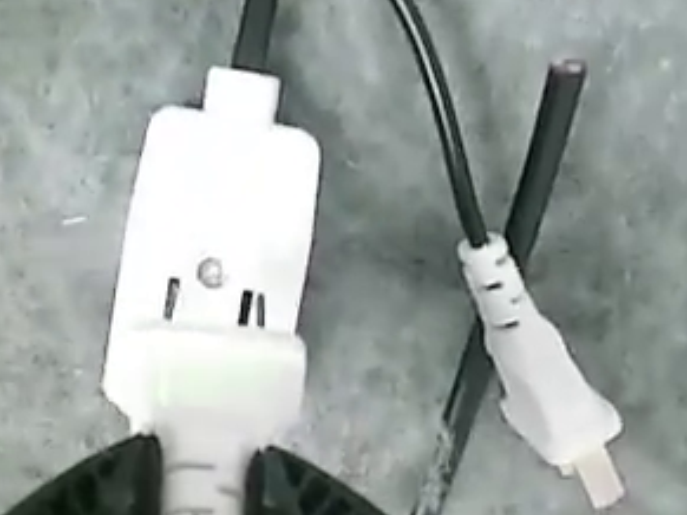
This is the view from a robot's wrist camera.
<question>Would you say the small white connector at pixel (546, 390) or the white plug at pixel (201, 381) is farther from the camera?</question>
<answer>the small white connector</answer>
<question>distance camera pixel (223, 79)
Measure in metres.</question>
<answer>about 0.162 metres</answer>
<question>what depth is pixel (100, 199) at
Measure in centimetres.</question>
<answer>about 18.4 centimetres</answer>
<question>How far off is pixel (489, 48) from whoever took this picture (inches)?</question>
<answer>about 7.3 inches</answer>
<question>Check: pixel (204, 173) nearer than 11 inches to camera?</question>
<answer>yes</answer>
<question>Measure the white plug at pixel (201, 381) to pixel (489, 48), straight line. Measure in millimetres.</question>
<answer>about 83 millimetres</answer>
